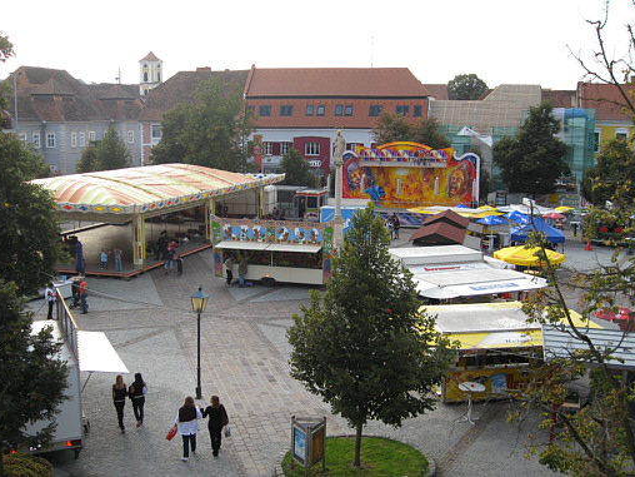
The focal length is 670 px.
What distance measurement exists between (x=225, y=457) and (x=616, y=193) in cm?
809

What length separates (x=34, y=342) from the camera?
10228mm

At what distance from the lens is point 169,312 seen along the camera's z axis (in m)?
22.2

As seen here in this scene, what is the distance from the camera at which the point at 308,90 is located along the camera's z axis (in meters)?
61.9

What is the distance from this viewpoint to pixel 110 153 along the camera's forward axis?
56821 millimetres

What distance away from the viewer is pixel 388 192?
45715 mm

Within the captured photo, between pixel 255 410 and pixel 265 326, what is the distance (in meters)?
6.54

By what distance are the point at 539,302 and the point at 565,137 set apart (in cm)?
4948

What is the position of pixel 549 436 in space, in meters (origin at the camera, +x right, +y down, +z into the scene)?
(4.48, 3.82, 12.90)

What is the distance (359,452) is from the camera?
37.1 ft

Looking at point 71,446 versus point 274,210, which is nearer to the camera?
point 71,446

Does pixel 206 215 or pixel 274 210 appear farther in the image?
pixel 274 210

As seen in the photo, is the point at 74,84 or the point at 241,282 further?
the point at 74,84

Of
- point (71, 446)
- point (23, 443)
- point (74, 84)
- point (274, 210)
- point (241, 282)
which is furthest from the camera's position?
point (74, 84)

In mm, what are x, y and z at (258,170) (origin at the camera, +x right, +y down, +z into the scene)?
(-4617, -5252, 52130)

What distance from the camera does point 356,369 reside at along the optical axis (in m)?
10.8

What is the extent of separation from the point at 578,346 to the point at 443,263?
396 inches

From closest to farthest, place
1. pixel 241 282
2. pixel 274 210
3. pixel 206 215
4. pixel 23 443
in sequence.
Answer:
pixel 23 443
pixel 241 282
pixel 206 215
pixel 274 210

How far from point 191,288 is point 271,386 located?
10.7 m

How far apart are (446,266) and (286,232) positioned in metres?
6.24

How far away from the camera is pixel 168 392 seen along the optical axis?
15073 mm

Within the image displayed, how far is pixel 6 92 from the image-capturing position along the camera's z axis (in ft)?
48.9

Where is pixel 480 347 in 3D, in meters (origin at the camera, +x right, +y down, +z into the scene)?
(3.45, 2.30, 14.12)
